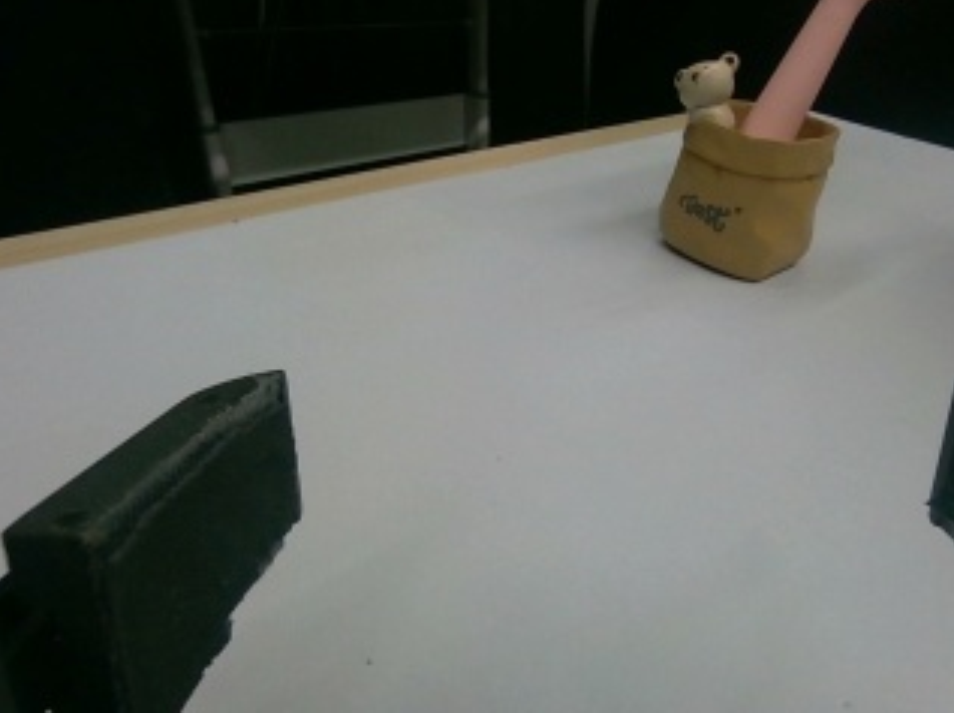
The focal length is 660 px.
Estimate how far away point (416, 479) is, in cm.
21.9
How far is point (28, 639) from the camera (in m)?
0.05
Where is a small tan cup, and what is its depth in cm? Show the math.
Location: (744, 188)
Opposite edges: (676, 171), (812, 207)
Apparent span = √((812 - 676)² + (207 - 171)²) = 141 px
True span ≈ 7.4 cm
Depth = focal length · true span / apparent span = 660 · 7.4 / 141 = 34.6 cm
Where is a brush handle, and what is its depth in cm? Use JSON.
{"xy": [783, 103], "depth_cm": 33.0}
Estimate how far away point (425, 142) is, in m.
1.96
